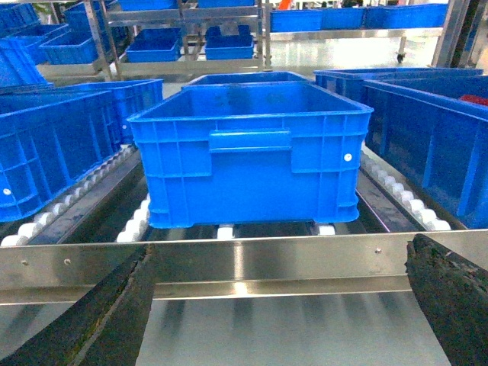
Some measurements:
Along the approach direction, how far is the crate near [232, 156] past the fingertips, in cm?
Around 29.5 centimeters.
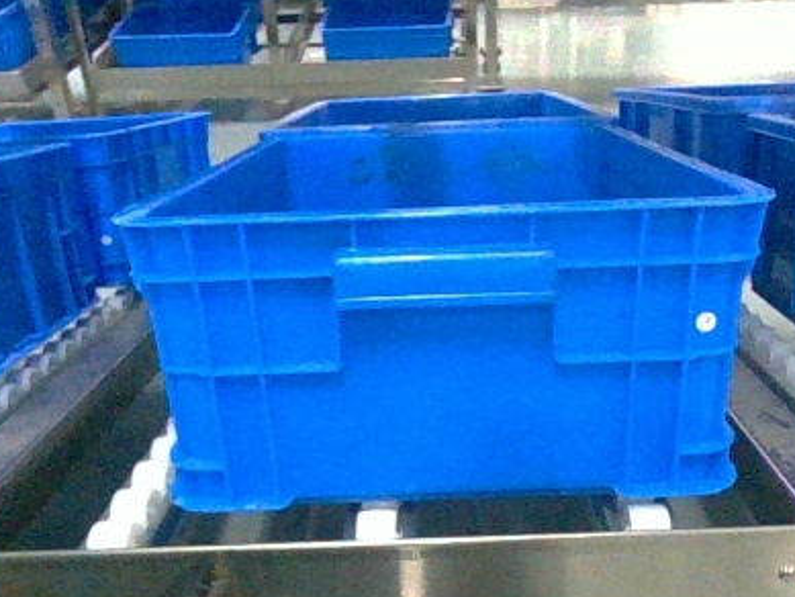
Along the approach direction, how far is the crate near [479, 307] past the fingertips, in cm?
Around 29.6 centimeters.
